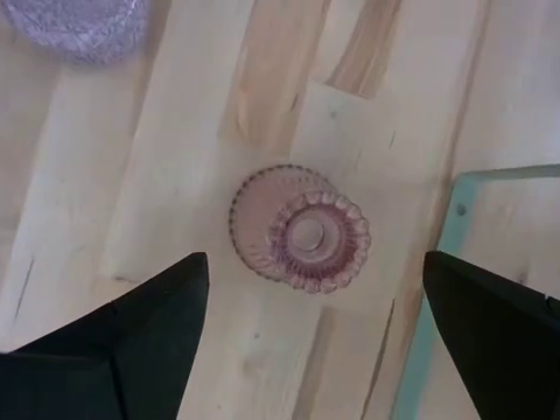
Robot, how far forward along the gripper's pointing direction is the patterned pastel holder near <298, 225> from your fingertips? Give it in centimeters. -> 4.2
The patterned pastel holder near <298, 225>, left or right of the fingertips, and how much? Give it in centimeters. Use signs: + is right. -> -0.8
